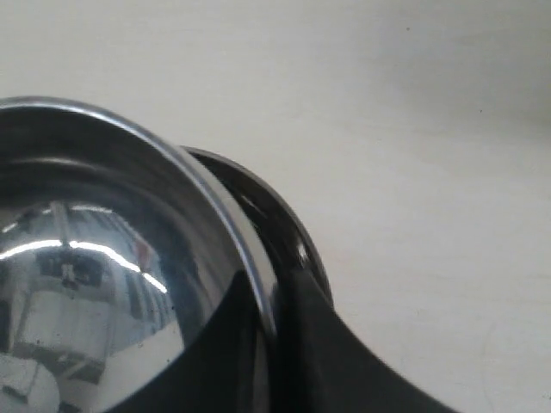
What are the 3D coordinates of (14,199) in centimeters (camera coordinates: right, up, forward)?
(-9.3, -0.4, 15.3)

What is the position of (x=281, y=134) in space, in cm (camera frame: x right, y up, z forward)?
(0.4, 2.9, 22.8)

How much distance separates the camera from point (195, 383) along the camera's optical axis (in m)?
0.068

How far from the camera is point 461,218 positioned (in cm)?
20.0

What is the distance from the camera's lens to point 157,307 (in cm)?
14.2

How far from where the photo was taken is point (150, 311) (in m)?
0.142

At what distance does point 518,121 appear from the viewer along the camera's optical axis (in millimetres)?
208

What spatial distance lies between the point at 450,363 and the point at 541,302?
47 millimetres

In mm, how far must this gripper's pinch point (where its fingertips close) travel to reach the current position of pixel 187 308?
36

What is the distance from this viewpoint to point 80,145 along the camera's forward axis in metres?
0.139

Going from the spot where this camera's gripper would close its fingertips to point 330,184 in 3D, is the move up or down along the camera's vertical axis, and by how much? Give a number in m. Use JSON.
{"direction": "up", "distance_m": 0.034}

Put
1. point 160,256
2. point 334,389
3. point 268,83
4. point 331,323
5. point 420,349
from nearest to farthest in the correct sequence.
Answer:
point 334,389
point 331,323
point 160,256
point 420,349
point 268,83

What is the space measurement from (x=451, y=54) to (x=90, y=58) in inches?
8.34

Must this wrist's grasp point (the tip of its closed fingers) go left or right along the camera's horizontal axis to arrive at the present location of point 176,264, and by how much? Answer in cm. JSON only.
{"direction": "left", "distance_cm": 3.3}

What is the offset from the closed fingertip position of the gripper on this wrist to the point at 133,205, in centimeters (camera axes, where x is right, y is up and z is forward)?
(-4.8, 2.6, 2.7)

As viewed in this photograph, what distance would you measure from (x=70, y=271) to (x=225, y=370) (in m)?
0.098

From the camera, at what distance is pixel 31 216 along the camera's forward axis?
153mm

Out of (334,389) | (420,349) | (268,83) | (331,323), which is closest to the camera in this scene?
(334,389)

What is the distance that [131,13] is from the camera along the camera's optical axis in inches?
10.72

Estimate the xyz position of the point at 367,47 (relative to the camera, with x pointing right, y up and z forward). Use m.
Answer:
(0.051, 0.078, 0.235)

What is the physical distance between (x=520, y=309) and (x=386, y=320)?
0.184 ft

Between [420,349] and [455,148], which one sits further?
[455,148]

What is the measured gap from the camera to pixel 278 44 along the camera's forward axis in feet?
0.806

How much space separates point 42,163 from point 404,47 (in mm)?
185

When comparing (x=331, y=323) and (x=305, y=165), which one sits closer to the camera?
(x=331, y=323)

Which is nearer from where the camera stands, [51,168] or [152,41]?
[51,168]

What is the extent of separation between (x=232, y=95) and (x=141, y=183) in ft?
0.372
